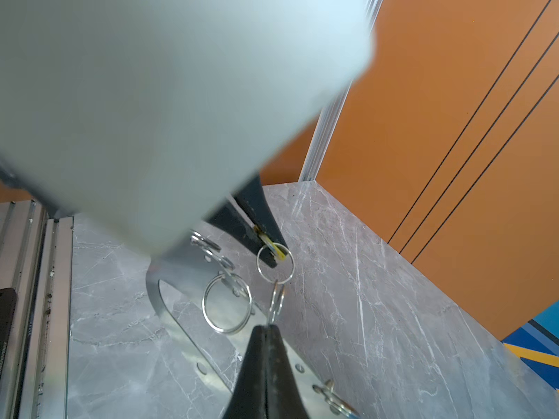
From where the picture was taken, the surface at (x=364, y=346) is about 16.5 inches away.
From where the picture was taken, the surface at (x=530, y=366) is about 19.3 inches away.
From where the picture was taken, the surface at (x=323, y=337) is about 16.1 inches away.
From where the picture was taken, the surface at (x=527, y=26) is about 16.8 inches away.
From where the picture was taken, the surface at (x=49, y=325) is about 12.2 inches away.
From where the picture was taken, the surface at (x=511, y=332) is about 20.0 inches away.
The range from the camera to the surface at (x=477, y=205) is 20.4 inches.
